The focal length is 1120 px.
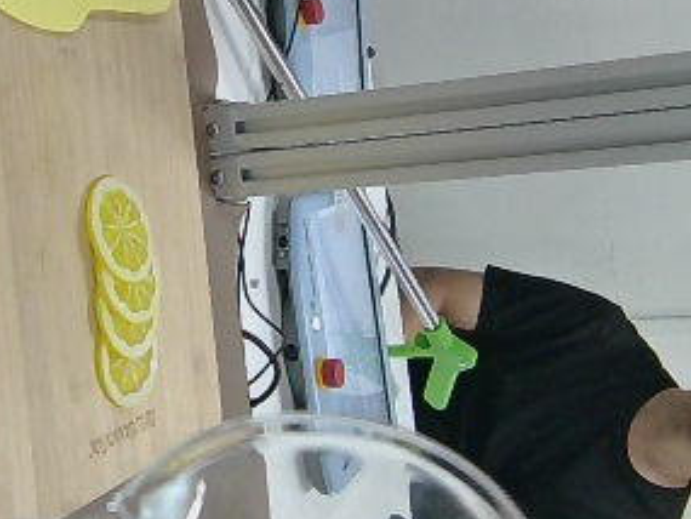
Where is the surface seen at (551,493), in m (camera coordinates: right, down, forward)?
(0.300, 0.343, 1.765)

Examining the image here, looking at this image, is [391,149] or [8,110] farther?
[391,149]

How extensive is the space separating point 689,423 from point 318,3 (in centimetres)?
92.9

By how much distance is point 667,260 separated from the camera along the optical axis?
8.417ft

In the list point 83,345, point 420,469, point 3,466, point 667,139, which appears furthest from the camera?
point 667,139

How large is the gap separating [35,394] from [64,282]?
59mm

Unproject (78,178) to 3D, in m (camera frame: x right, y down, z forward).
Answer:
(-0.140, -0.042, 0.578)

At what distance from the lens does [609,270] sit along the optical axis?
2607 mm

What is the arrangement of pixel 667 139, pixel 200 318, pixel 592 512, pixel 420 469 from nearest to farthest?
pixel 420 469 → pixel 667 139 → pixel 200 318 → pixel 592 512

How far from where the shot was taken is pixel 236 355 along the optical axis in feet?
2.541

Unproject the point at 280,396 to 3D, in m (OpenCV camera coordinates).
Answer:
(-0.063, 0.130, 1.088)

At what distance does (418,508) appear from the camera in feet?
0.549

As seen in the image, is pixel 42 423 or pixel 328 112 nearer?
pixel 42 423

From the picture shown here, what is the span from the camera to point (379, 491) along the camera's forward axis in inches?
6.94

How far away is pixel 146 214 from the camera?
640mm

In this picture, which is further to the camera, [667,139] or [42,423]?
[667,139]

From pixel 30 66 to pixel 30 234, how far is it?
8.4cm

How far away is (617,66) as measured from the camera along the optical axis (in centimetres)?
65.9

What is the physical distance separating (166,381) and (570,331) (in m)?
1.223

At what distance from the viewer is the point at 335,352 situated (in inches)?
45.73

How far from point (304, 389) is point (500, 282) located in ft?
2.598

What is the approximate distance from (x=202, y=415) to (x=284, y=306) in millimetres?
407

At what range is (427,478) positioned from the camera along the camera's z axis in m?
0.165
